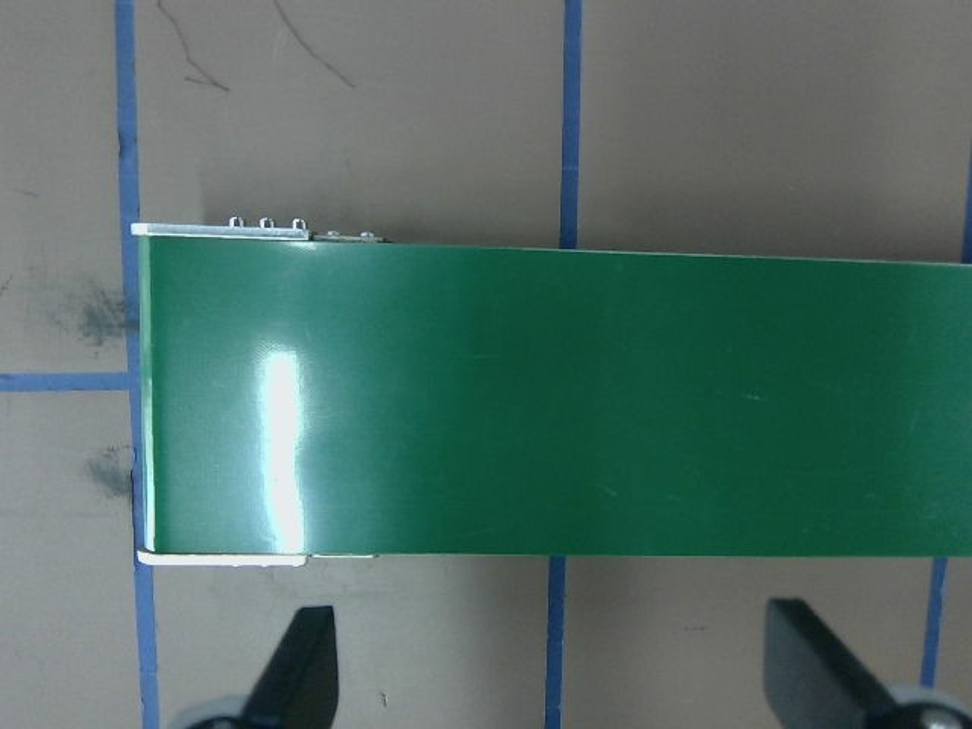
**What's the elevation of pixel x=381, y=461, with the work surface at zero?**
6.5 cm

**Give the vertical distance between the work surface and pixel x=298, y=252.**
6.7 cm

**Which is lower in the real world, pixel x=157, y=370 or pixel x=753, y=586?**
pixel x=753, y=586

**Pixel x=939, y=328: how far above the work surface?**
6.2 cm

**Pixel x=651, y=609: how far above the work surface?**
0.0 cm

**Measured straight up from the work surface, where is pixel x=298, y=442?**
6.5 cm

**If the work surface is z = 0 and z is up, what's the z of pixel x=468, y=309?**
6.5 cm

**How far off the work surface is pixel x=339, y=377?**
6.5 cm

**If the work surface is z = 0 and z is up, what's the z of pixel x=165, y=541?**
6.9 cm

